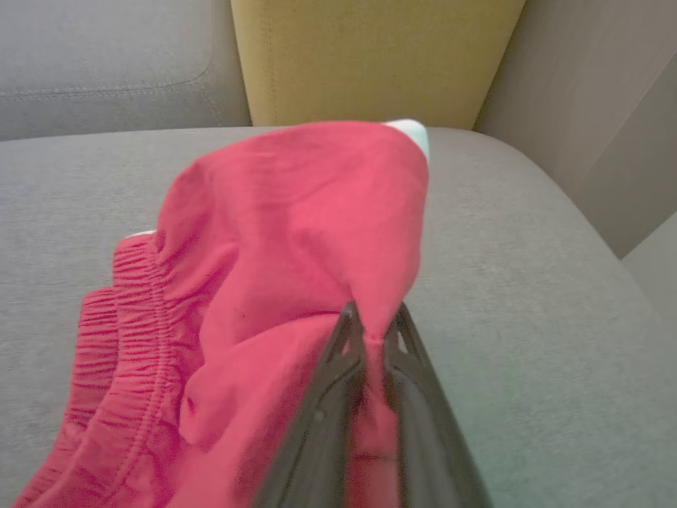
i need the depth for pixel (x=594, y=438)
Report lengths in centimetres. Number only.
15.8

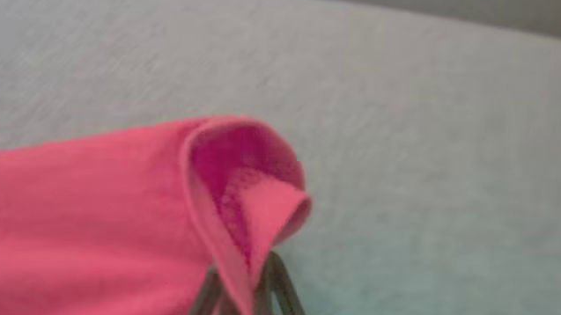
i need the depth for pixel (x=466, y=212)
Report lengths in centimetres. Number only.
14.3

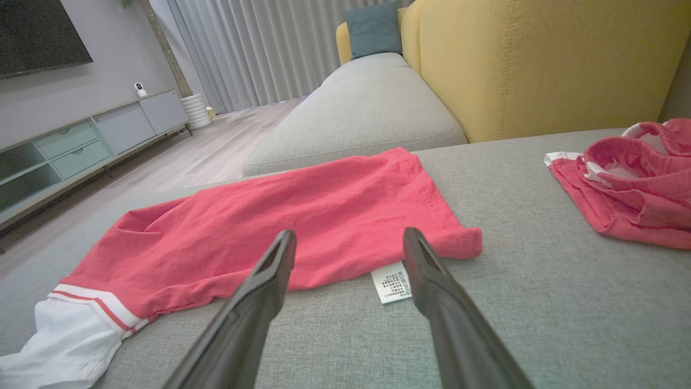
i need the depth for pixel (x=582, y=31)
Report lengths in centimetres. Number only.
38.6

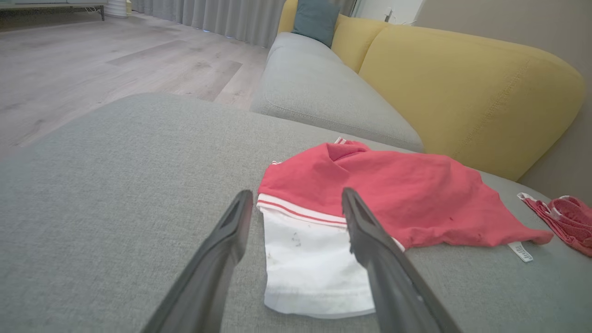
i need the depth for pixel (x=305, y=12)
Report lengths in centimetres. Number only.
235.1

